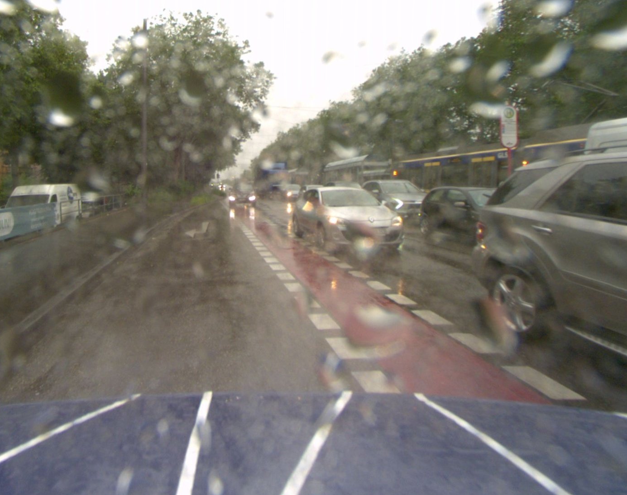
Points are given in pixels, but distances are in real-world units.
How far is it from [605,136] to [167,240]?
9.78 meters

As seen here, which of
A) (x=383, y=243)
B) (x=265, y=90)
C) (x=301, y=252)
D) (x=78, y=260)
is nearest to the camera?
(x=78, y=260)

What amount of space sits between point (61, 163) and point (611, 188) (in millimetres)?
40356

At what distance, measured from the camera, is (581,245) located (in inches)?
151

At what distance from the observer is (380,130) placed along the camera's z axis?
68.5 metres

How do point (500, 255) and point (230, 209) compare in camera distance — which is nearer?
point (500, 255)

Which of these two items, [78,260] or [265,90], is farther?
[265,90]

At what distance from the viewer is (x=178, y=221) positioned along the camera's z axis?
672 inches

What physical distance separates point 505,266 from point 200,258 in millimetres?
6245

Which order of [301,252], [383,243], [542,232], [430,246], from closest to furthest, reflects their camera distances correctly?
[542,232] < [383,243] < [301,252] < [430,246]

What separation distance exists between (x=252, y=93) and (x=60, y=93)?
67.8ft

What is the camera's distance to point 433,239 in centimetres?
1263

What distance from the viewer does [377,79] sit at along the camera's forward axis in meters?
65.2

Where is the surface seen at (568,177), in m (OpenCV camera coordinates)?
(2.12, -0.64, 4.20)

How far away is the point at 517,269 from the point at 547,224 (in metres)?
0.47

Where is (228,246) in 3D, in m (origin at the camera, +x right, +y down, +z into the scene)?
(-2.29, 0.02, 10.91)

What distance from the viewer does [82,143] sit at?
91.8ft

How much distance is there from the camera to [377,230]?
9307mm

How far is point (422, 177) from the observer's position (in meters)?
25.6

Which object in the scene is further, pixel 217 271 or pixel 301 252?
pixel 301 252

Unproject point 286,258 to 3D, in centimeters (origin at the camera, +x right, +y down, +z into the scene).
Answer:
(-67, 23, 936)

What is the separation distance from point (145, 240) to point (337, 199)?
5743 millimetres

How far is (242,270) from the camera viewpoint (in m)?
8.01
